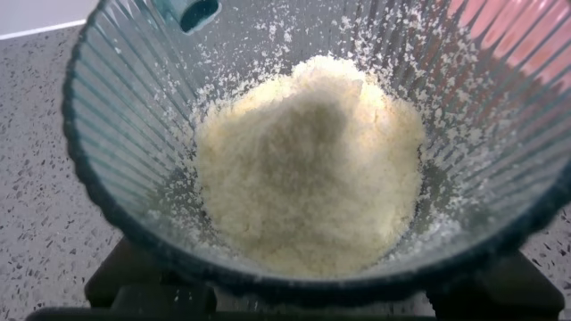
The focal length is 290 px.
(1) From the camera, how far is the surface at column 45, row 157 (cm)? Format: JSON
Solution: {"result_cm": 18.6}
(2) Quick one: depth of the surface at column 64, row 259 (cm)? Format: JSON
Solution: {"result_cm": 15.2}
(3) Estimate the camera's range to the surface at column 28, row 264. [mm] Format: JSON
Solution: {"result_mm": 154}
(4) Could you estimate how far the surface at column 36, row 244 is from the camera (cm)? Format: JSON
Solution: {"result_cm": 15.8}
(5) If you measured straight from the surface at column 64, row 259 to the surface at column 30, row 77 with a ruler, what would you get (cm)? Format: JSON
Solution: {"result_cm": 16.2}
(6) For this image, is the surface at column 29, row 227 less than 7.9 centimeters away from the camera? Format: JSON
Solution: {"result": false}
